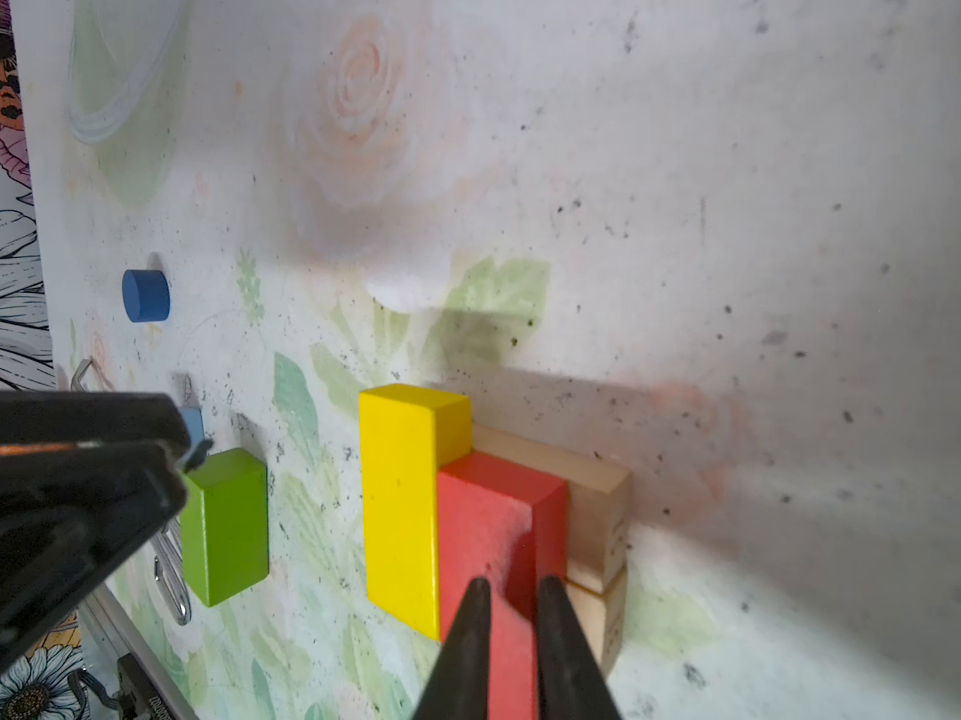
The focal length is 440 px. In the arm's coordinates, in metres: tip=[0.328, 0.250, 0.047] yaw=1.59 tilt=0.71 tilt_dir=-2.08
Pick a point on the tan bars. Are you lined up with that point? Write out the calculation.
Tan bars: pixel (596, 519)
Going straight down, the gripper lands at: (517, 593)
Offset right in the picture ≈ 0.011 m
Offset up in the picture ≈ 0.013 m
Picture right, in the arm's axes = (cos(yaw), sin(yaw)) = (cos(1.59), sin(1.59)) = (-0.019, 1.000)
Picture up, in the arm's axes = (-sin(yaw), cos(yaw)) = (-1.000, -0.019)
Move = offset right × picture right + offset up × picture up = 0.011 × (-0.019, 1.000) + 0.013 × (-1.000, -0.019) = (-0.013, 0.011) m
New position = tip + move = (0.328, 0.250) + (-0.013, 0.011) = (0.315, 0.261) m
Distance to move = √((-0.013)² + 0.011²) = 0.017 m
Lined up (within 0.02 m)? 0.017 < 0.02, so yes
